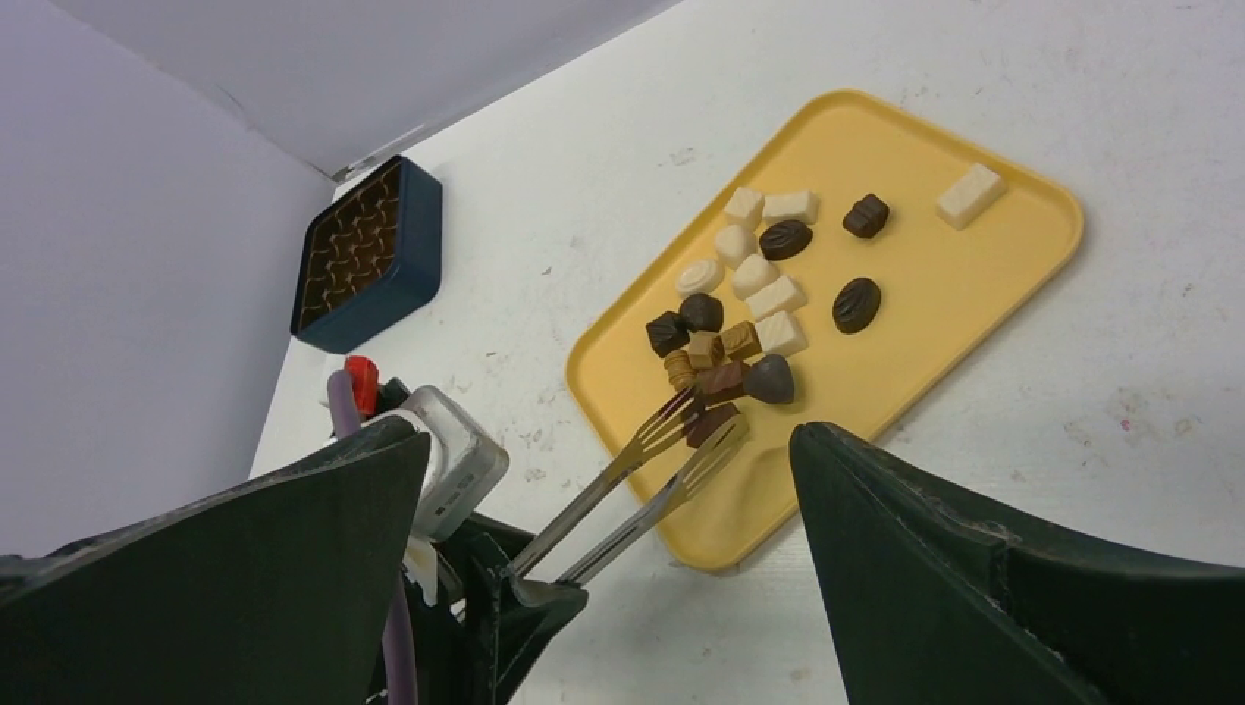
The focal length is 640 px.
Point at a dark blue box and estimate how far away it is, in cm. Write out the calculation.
Location: (369, 272)
Opposite edges: (290, 324), (441, 204)
Apparent size = √((441 − 290)² + (324 − 204)²) = 193 px
Physical size ≈ 22.1 cm
Distance = focal length × physical size / apparent size = 640 × 22.1 / 193 = 73.3 cm
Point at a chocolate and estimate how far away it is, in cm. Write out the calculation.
Location: (858, 301)
Opposite edges: (836, 325), (876, 285)
Apparent size = √((876 − 836)² + (325 − 285)²) = 57 px
Physical size ≈ 3.3 cm
Distance = focal length × physical size / apparent size = 640 × 3.3 / 57 = 37.1 cm
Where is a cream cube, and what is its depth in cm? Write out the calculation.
Location: (789, 206)
Opposite edges: (764, 207), (818, 207)
Apparent size = 818 − 764 = 54 px
Physical size ≈ 3.7 cm
Distance = focal length × physical size / apparent size = 640 × 3.7 / 54 = 43.9 cm
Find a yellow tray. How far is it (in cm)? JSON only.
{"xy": [853, 147], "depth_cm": 44.7}
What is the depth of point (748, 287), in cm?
43.8
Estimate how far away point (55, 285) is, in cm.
68.6
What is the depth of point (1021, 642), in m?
0.07
